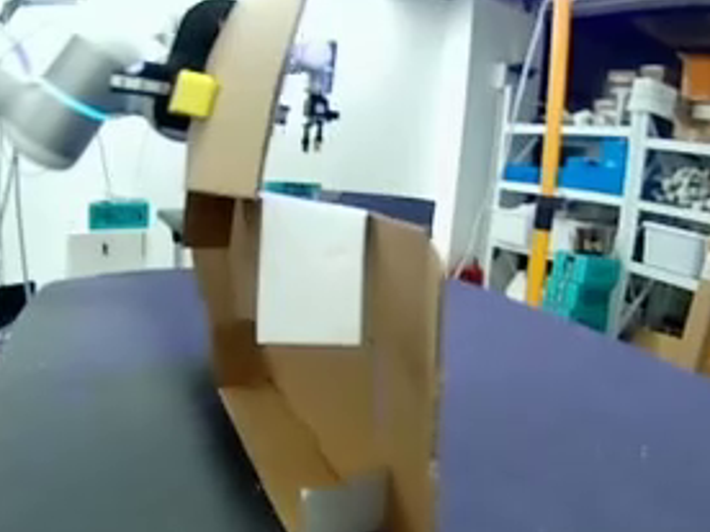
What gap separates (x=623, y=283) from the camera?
2.787m

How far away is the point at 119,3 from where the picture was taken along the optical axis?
2728 millimetres

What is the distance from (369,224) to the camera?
18.3 centimetres

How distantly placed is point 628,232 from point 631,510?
2.886 metres

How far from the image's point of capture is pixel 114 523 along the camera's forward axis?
206 millimetres

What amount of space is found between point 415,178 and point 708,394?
344.8cm

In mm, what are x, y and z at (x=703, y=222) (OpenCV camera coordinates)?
(1790, -304, 2384)

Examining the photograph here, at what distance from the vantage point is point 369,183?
3664 millimetres

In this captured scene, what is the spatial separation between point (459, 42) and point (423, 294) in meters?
3.975

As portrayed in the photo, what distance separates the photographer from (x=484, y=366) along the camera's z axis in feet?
1.578

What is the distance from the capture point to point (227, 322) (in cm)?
37.9

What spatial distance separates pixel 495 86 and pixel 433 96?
46.4 cm

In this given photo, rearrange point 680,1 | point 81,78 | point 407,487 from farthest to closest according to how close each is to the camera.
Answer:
point 680,1 → point 81,78 → point 407,487

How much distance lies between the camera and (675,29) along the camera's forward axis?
2.926m

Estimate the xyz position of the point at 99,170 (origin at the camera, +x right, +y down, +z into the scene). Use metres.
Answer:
(-1.459, -0.596, 2.831)

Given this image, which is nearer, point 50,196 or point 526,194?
point 50,196

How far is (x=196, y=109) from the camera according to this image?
0.299m

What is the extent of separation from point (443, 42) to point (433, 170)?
39.40 inches

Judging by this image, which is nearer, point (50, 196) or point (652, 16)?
point (50, 196)

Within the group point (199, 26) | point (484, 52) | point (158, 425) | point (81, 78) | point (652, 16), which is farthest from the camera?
point (484, 52)

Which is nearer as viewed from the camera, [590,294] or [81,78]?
[81,78]

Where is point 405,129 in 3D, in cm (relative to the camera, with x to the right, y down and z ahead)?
(34.3, -97.1, 372.2)

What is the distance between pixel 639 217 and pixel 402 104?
1777 mm
